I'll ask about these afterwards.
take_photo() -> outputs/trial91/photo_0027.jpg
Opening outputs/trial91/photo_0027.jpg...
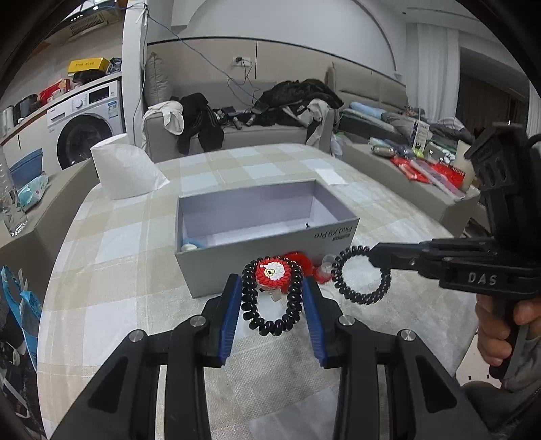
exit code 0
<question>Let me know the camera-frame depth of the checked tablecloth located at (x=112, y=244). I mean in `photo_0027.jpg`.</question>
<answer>241 millimeters</answer>
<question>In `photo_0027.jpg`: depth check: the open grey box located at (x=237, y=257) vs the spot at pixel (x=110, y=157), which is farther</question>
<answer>the spot at pixel (x=110, y=157)</answer>
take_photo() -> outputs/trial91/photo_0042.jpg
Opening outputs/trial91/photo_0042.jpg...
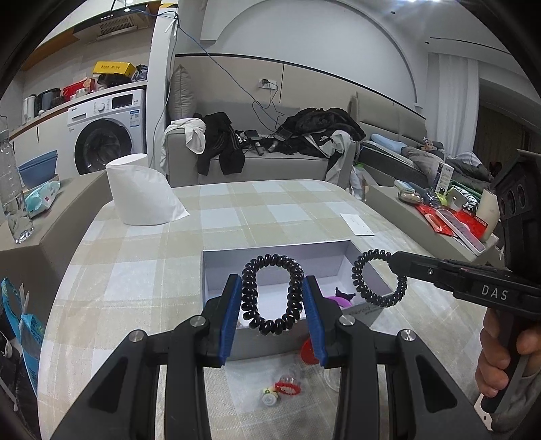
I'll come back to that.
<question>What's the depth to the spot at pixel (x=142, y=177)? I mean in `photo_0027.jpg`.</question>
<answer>348 millimeters</answer>
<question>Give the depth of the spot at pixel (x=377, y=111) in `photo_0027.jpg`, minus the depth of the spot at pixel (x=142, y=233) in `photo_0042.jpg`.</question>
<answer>1431 millimeters</answer>
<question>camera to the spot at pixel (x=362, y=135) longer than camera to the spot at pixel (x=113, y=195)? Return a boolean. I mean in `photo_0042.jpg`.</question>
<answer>true</answer>
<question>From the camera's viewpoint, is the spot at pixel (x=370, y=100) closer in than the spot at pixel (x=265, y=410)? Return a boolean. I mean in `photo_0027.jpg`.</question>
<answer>false</answer>
